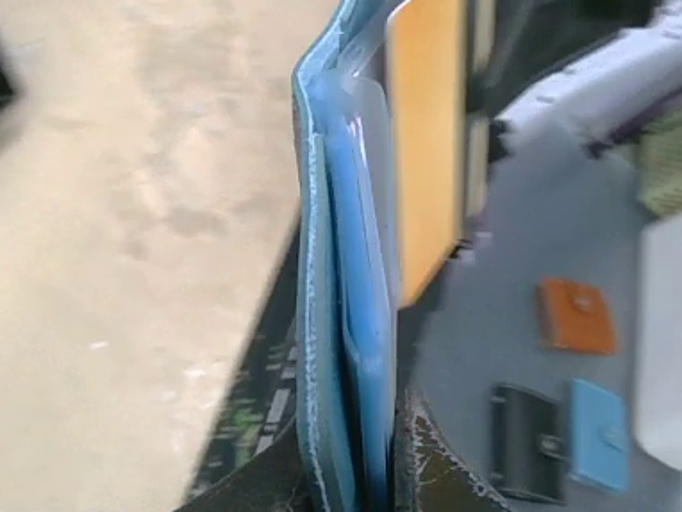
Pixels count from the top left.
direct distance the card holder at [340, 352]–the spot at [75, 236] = 46.2 centimetres
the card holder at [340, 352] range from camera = 9.6 centimetres
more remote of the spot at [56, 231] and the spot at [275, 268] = the spot at [275, 268]
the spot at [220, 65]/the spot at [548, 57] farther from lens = the spot at [220, 65]
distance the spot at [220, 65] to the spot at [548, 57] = 47.6 centimetres
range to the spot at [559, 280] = 74.6 centimetres
